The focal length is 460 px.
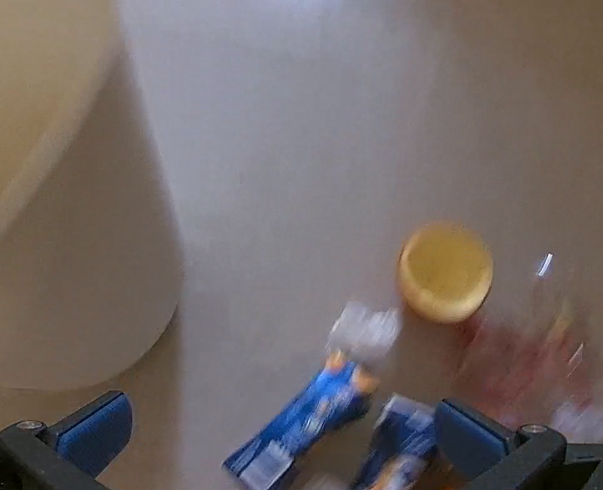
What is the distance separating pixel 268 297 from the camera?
1.220 feet

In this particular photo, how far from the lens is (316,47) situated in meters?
0.468

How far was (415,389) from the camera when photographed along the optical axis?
349 mm

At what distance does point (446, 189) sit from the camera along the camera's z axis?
413 mm

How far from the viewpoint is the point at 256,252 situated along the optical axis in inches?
15.16

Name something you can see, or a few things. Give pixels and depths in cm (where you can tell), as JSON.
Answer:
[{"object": "orange lid", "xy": [446, 274], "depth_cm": 36.0}, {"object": "white crumpled scrap", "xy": [364, 331], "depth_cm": 34.3}, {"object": "blurred clear wrapper", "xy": [535, 356]}]

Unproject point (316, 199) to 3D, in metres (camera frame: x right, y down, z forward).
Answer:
(0.013, -0.040, 0.404)

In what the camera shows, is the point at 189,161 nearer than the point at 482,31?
Yes

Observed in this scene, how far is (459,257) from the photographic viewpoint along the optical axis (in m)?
0.360

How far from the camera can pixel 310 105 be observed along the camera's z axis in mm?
439

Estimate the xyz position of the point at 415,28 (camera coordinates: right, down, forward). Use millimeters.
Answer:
(132, -255, 486)

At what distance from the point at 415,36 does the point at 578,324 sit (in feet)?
1.153

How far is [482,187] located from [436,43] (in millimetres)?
189

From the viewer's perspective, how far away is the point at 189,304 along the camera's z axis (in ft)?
1.205

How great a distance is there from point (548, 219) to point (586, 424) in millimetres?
198

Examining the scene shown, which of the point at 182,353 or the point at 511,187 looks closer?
the point at 182,353

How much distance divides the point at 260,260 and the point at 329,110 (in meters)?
0.166

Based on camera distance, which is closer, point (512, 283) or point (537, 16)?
point (512, 283)
